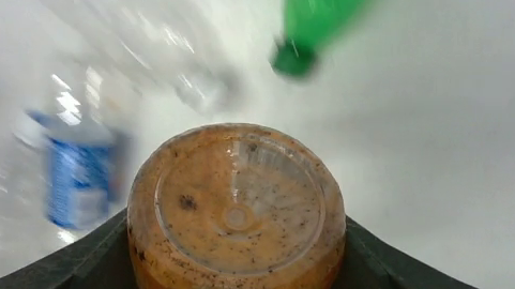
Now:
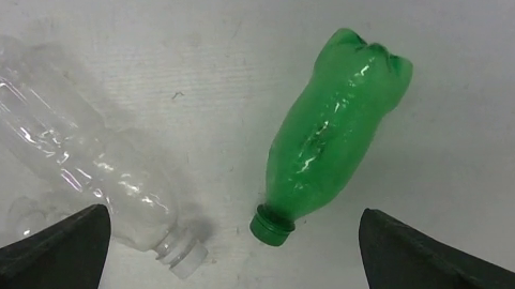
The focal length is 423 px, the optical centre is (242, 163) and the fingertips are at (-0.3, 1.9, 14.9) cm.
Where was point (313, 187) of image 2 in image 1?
[330, 5]
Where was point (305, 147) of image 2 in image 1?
out of view
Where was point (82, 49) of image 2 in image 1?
out of view
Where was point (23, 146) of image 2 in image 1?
out of view
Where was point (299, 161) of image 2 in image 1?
out of view
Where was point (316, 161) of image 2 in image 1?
out of view
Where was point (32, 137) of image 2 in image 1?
out of view
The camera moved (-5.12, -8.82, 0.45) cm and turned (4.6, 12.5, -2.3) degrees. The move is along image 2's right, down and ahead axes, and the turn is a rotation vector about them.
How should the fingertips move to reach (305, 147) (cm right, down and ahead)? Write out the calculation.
In image 1: out of view, so can't triangulate
Depth ~ 27.8 cm
Right of the camera = (x - centre x) * depth / focal length = (305 - 242) * 27.8 / 423 = 4.1 cm
Down from the camera = (y - centre y) * depth / focal length = (147 - 163) * 27.8 / 423 = -1.1 cm
Offset = (right, down, depth) - fingertips = (4.1, -1.1, 27.8) - (-0.3, 1.9, 14.9) = (4.4, -3.0, 12.9) cm
Between the fingers? no
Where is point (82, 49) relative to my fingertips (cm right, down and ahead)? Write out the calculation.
In image 1: out of view, so can't triangulate
Depth ~ 32.9 cm
Right of the camera = (x - centre x) * depth / focal length = (82 - 242) * 32.9 / 423 = -12.4 cm
Down from the camera = (y - centre y) * depth / focal length = (49 - 163) * 32.9 / 423 = -8.9 cm
Offset = (right, down, depth) - fingertips = (-12.4, -8.9, 32.9) - (-0.3, 1.9, 14.9) = (-12.1, -10.8, 18.0) cm
Between the fingers? no
